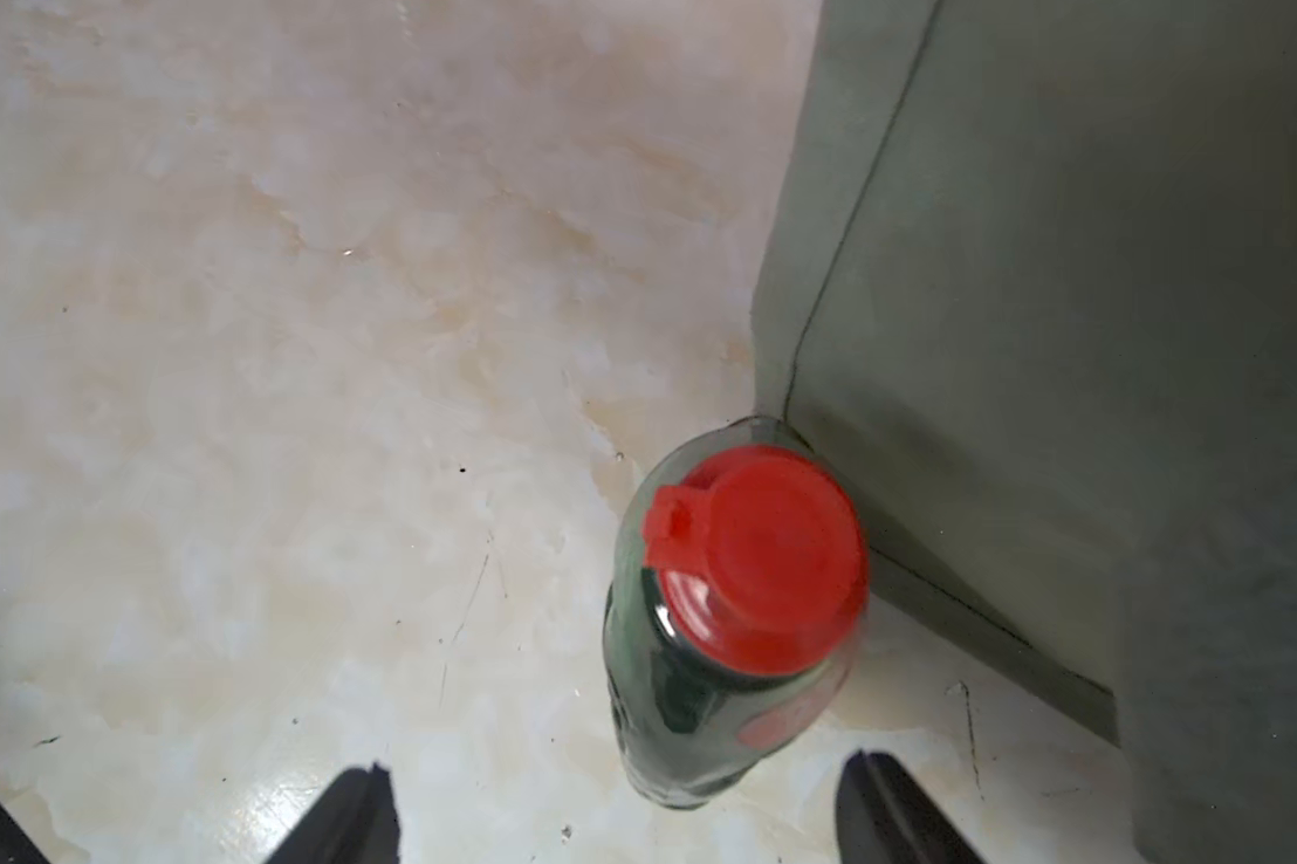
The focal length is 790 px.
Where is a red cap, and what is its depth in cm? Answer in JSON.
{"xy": [757, 526], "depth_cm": 10.2}
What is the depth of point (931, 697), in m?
0.278
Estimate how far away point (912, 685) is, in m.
0.280
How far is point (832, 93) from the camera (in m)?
0.111
